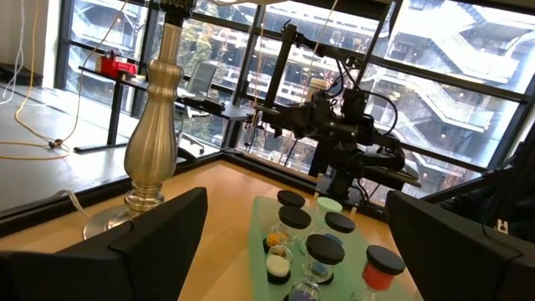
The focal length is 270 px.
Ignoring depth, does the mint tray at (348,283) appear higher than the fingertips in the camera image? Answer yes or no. No.
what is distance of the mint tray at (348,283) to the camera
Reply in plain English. It's about 42.5 cm away.
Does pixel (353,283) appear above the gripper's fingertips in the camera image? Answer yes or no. No.
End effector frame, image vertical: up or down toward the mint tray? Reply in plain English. Move the hand down.
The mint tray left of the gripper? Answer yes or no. no
